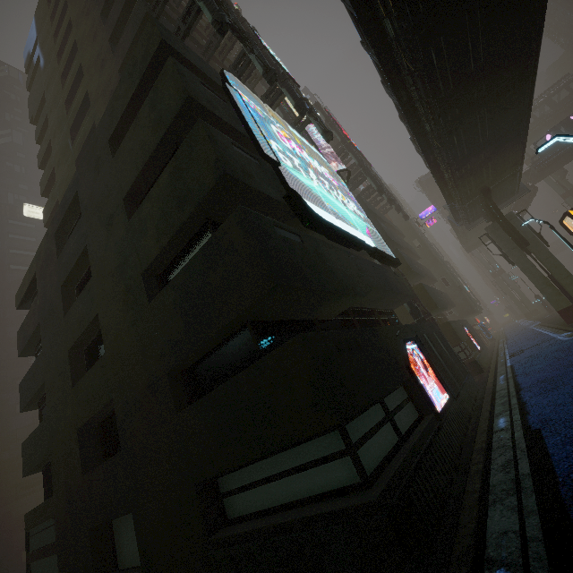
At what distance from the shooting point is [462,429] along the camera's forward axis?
800 centimetres

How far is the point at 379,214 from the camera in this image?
25.1 meters

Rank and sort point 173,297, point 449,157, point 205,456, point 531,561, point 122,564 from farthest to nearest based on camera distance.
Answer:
point 449,157, point 122,564, point 173,297, point 205,456, point 531,561

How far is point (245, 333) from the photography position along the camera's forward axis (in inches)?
247

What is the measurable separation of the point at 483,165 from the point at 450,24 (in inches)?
465

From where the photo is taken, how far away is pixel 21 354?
1544 centimetres

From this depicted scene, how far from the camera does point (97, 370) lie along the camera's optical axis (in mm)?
9469

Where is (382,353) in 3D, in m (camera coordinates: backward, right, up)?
(-7.07, 2.38, -1.65)

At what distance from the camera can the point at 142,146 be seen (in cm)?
884

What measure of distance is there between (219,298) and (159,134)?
18.3 feet

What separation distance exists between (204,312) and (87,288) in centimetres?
693

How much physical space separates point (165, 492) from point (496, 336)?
179ft

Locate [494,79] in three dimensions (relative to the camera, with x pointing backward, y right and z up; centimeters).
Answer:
(-1239, 900, 896)

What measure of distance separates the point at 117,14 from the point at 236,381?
19950 mm

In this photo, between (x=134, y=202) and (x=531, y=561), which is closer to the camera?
(x=531, y=561)

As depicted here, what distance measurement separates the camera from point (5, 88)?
6531cm

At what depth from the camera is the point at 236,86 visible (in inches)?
438

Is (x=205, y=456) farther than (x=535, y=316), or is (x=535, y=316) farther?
(x=535, y=316)

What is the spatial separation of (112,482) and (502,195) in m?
31.9

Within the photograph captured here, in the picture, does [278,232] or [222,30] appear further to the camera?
[222,30]

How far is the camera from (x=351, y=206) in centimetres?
1470

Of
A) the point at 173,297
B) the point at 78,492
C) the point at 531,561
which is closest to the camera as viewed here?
the point at 531,561

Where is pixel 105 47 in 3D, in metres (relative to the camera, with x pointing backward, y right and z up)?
(-15.52, -9.82, 12.97)
